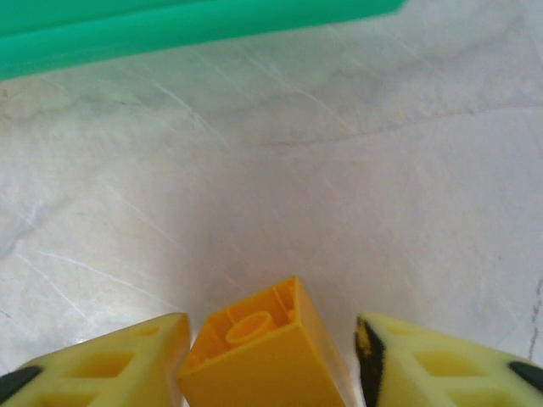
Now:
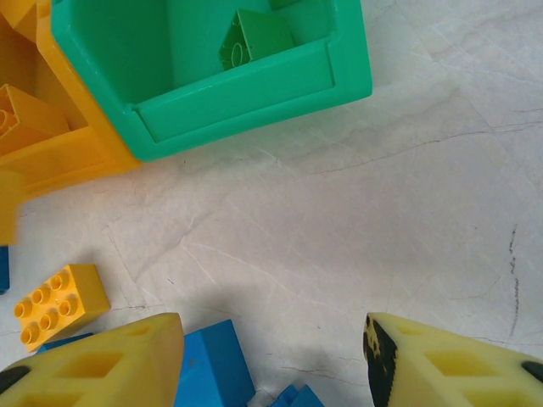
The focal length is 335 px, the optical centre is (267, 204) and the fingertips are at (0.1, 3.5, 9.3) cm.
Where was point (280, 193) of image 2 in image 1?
[199, 176]
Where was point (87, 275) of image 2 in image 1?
out of view
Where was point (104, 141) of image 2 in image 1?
out of view
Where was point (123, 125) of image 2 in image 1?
out of view
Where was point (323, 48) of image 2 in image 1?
out of view
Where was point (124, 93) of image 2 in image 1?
out of view
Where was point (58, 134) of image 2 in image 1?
out of view
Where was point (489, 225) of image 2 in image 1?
[519, 254]
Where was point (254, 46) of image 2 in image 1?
out of view
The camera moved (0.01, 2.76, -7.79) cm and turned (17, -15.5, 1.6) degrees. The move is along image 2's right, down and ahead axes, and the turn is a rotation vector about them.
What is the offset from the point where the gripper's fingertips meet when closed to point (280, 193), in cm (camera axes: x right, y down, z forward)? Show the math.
In image 1: (199, 176)
Lens distortion: small
Corrected for the turn = (199, 176) rotated by (-17, 15.5, -1.6) degrees = (291, 277)
Disparity in y = 277 - 193 = 84 px
Pixels from centre = 277 - 204 = 73 px
Depth = (focal length · move down - pixels from centre · move ahead) / disparity = (335 · 2.76 - 73 · (-7.79)) / 84 = (924.6 - (-568.67)) / 84 = 1493.27 / 84 = 17.8 cm
Right of the camera = (x - centre x) · depth / focal length = (280 - 267) · 17.8 / 335 = 0.7 cm
Down from the camera = (y - centre y) · depth / focal length = (193 - 204) · 17.8 / 335 = -0.6 cm
Offset = (right, down, depth) - fingertips = (0.7, -0.6, 17.8) - (0.1, 3.5, 9.3) = (0.6, -4.1, 8.5) cm
Would closing now pinch that exact spot? no
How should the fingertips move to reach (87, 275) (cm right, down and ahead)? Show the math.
In image 1: out of view, so can't triangulate
Depth by eye ≈ 20.1 cm
Right of the camera = (x - centre x) · depth / focal length = (87 - 267) · 20.1 / 335 = -10.8 cm
Down from the camera = (y - centre y) · depth / focal length = (275 - 204) · 20.1 / 335 = 4.3 cm
Offset = (right, down, depth) - fingertips = (-10.8, 4.3, 20.1) - (0.1, 3.5, 9.3) = (-10.9, 0.8, 10.8) cm
Would closing now pinch that exact spot? no
